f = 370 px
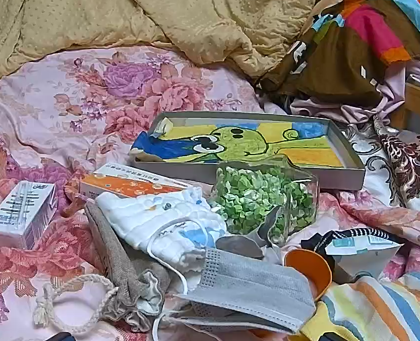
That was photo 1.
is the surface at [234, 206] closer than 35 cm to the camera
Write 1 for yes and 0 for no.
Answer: 0
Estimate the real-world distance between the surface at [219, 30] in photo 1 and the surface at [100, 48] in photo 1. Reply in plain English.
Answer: The 3D distance between the surface at [219, 30] in photo 1 and the surface at [100, 48] in photo 1 comes to 28.9 cm.
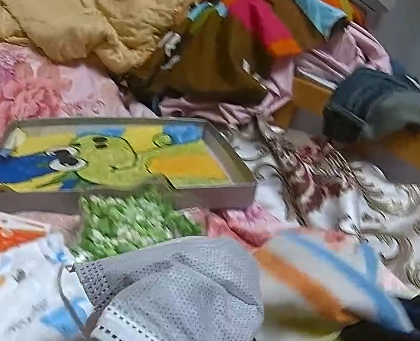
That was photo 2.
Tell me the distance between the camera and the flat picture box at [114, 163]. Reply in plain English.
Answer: From the lens, the flat picture box at [114, 163] is about 54.4 cm away.
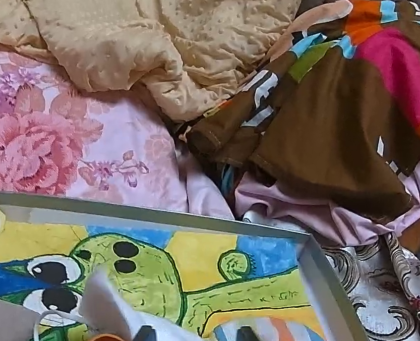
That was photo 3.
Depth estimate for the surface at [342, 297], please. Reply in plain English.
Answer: The distance between the camera and the surface at [342, 297] comes out to 30.4 cm.
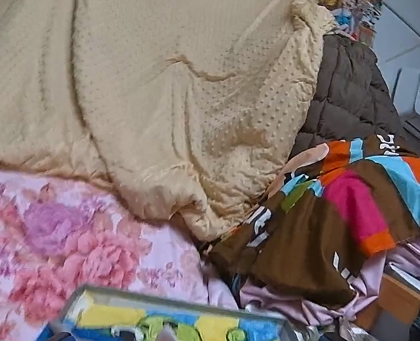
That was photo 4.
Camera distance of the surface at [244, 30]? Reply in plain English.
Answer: In this image, the depth of the surface at [244, 30] is roughly 108.4 cm.
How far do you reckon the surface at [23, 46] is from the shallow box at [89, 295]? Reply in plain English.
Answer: Straight-line distance, the surface at [23, 46] to the shallow box at [89, 295]: 62.9 cm.
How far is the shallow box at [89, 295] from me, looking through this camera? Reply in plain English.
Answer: The camera is separated from the shallow box at [89, 295] by 54.2 cm.
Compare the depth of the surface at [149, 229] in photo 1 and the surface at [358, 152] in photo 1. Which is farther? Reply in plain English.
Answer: Between the surface at [149, 229] in photo 1 and the surface at [358, 152] in photo 1, the object deeper in the scene is the surface at [358, 152] in photo 1.
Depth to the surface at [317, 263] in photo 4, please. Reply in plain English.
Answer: The surface at [317, 263] in photo 4 is at a depth of 59.3 cm.
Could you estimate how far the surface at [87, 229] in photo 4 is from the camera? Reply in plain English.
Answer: The surface at [87, 229] in photo 4 lies at roughly 66.0 cm from the camera.
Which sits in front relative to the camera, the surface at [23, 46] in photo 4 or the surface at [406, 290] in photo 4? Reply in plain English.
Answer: Comparing the surface at [23, 46] in photo 4 and the surface at [406, 290] in photo 4, the smaller distance from the camera belongs to the surface at [406, 290] in photo 4.
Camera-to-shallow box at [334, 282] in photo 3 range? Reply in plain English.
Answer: The shallow box at [334, 282] in photo 3 lies at roughly 32.3 cm from the camera.
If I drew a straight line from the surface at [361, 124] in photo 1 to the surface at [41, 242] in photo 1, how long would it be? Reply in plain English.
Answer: The straight-line distance between the surface at [361, 124] in photo 1 and the surface at [41, 242] in photo 1 is 64.1 cm.
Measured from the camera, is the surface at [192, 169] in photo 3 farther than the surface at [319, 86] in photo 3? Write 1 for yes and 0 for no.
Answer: 1
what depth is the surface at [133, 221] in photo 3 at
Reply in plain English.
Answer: Judging by eye, the surface at [133, 221] in photo 3 is 36.3 cm from the camera.
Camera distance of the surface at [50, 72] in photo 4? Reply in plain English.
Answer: The surface at [50, 72] in photo 4 sits 82.8 cm from the camera.
